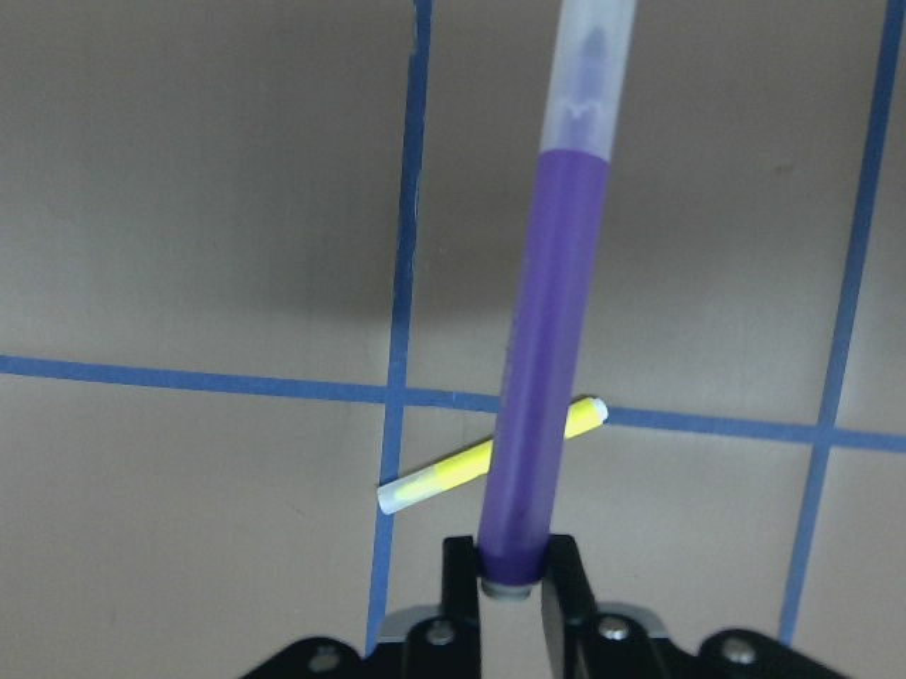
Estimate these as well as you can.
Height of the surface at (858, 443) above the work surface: 0.0 inches
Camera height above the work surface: 13.9 inches
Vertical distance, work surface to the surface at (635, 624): 9.7 inches
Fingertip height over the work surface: 8.0 inches
